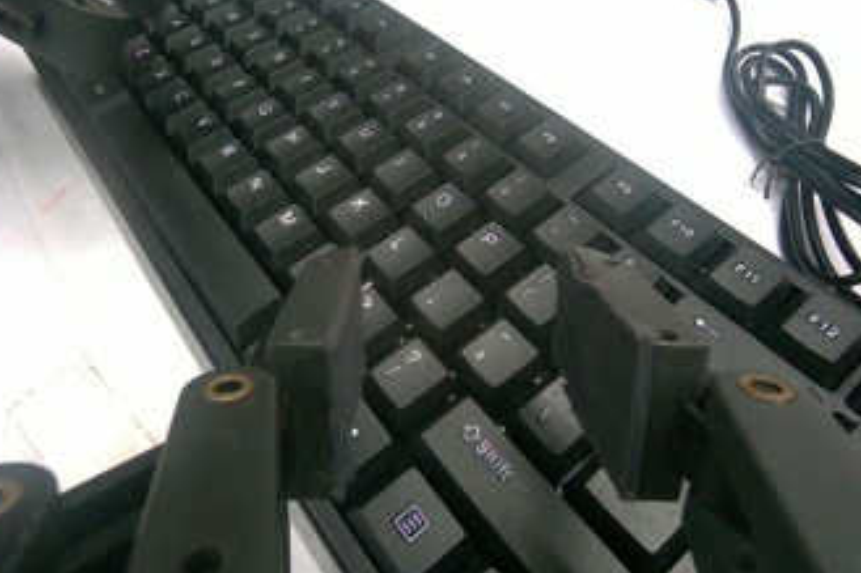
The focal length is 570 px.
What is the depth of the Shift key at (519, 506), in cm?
11.3
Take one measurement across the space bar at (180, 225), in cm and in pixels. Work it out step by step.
Physical size ≈ 1.6 cm
Opposite edges: (164, 237), (209, 205)
Size in pixels = √((209 − 164)² + (237 − 205)²) = 55 px
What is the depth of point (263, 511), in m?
0.053
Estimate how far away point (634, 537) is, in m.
0.107
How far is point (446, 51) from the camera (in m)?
0.203
